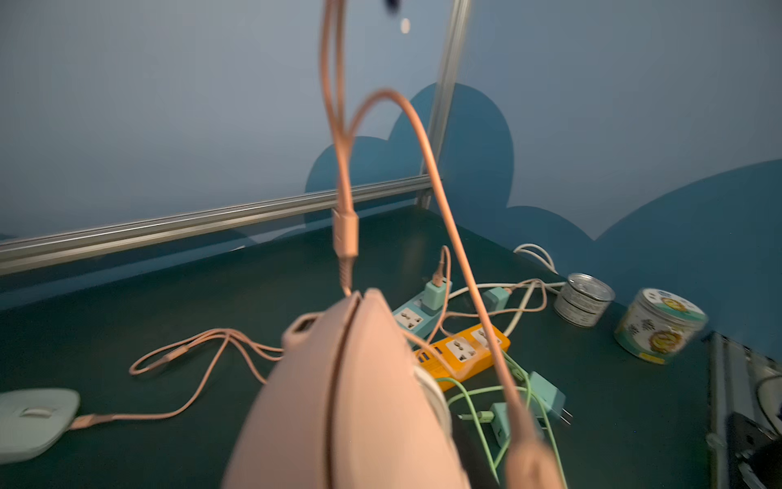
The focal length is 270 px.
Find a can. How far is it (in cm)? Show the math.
Pixel: (664, 320)
Edges: (640, 357), (679, 296)
Apparent size = sqrt((679 - 640)^2 + (357 - 296)^2) = 72 px
Real size ≈ 10.8 cm
Distance from the camera = focal length * real size / apparent size = 270 * 10.8 / 72 = 40.5 cm
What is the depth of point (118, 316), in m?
0.359
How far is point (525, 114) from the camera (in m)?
0.618
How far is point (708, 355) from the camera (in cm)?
47.0
